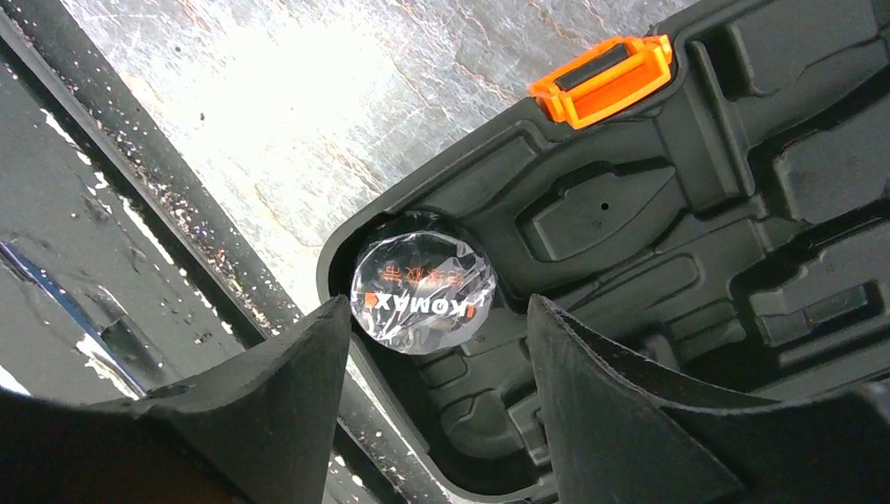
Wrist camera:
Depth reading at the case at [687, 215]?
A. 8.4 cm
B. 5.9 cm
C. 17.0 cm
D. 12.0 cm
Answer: C
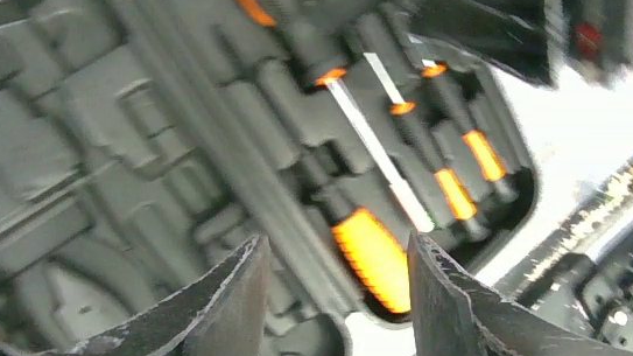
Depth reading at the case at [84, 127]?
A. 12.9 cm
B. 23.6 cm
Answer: B
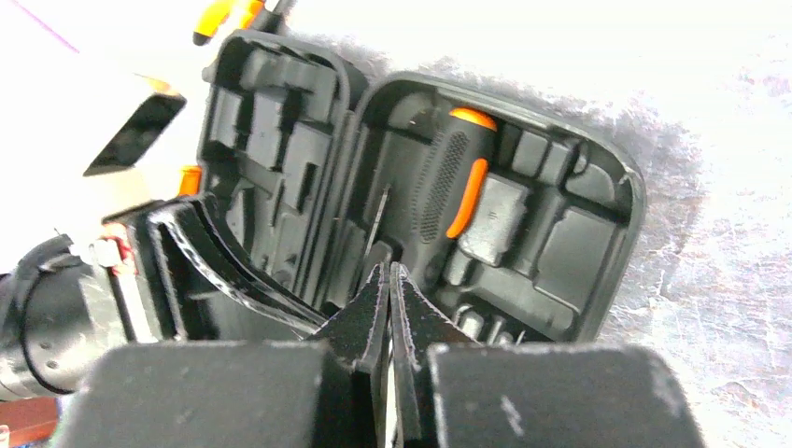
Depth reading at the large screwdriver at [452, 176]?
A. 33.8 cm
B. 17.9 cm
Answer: B
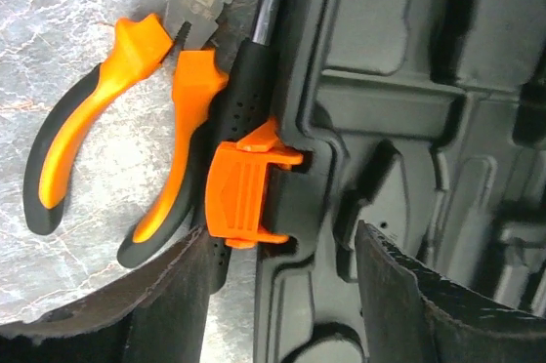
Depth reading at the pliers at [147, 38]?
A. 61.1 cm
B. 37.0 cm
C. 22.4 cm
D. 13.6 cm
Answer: D
